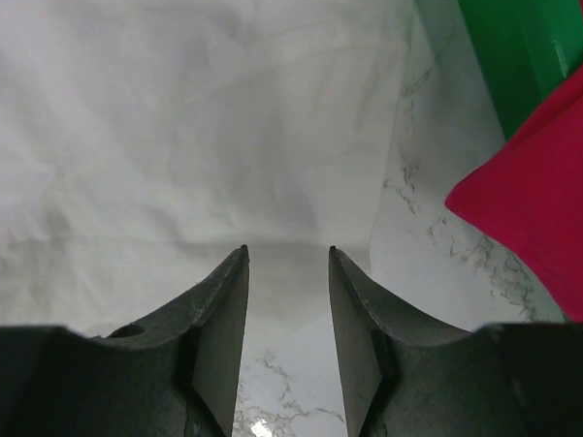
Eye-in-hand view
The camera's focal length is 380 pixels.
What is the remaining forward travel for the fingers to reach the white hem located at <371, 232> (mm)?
26 mm
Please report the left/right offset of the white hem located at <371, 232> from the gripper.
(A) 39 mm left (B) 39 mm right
(B) 39 mm right
